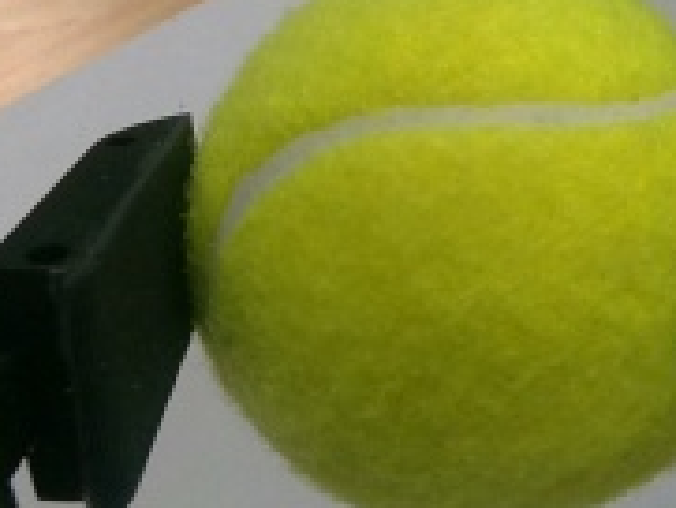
Question: Measure how far the point at <577, 345> and the ball at <476, 233> are from each other. [metres]
Answer: About 0.012 meters.

Question: Depth estimate for the point at <606, 214>, please. [metres]
Answer: About 0.059 meters.

Question: Say how far the point at <225, 427> is from the point at <468, 375>. [metres]
Answer: About 0.208 meters.

